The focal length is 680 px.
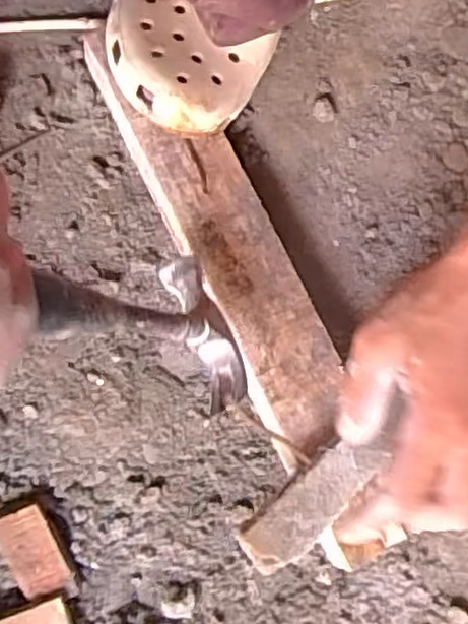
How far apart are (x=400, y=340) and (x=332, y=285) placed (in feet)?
0.54

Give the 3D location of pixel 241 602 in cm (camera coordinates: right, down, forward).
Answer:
(0.6, 19.5, 48.2)

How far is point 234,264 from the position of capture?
0.45m

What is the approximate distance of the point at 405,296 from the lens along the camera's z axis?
0.33m

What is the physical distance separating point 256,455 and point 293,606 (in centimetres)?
10.3

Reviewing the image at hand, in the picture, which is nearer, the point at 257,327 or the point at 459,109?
the point at 257,327

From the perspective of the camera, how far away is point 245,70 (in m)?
0.44

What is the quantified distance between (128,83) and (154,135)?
0.04 meters

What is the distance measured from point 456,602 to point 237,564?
156mm

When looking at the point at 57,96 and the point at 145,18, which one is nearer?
the point at 145,18

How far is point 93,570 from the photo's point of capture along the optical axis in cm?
48.7

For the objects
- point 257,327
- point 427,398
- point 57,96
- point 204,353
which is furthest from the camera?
point 57,96

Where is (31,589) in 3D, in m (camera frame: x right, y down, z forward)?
(-0.130, 0.179, 0.473)

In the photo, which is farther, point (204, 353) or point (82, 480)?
point (82, 480)

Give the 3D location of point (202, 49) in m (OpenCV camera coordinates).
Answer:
(-0.020, -0.171, 0.428)

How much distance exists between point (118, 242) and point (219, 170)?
9.2 cm

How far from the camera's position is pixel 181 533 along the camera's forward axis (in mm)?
486

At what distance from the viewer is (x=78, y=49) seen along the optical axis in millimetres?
484

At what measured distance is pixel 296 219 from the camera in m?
0.50

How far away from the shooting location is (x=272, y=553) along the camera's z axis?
38.7cm

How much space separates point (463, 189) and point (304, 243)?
132 millimetres

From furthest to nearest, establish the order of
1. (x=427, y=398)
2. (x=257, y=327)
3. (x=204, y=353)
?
1. (x=257, y=327)
2. (x=204, y=353)
3. (x=427, y=398)

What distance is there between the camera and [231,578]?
1.582 ft
